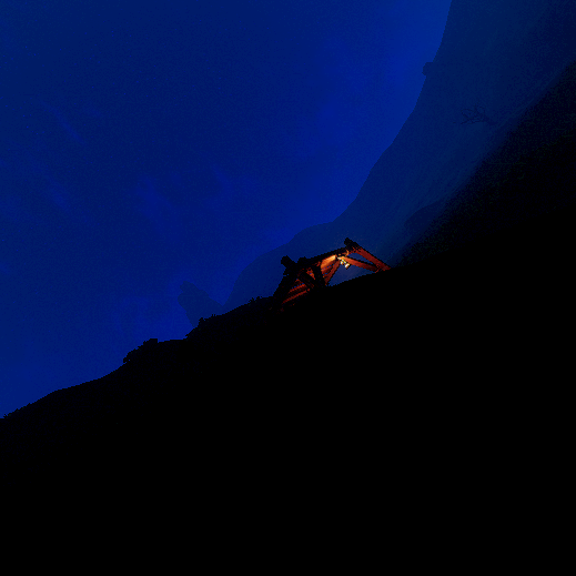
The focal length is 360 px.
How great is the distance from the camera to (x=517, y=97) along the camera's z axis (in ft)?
175

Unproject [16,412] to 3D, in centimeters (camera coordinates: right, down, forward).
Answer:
(-839, 381, 1035)

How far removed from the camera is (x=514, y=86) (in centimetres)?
5373

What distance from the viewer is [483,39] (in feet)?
218

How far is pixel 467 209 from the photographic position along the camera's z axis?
20.8 m

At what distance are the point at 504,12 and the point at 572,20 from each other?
23973 millimetres

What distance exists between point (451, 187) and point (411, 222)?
1291 centimetres

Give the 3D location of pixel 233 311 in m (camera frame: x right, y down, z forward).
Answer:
(-2.74, 1.12, 17.42)

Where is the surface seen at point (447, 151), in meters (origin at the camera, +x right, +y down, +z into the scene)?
(33.46, -28.98, 77.77)

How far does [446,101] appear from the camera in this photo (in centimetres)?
8196

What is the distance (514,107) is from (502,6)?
22.9m

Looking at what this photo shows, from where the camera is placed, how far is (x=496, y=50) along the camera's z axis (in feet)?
198

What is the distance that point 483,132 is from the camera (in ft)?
200

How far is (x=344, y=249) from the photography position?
13.2 m

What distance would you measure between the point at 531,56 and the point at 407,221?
25.6m

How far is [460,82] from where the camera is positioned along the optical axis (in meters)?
73.4
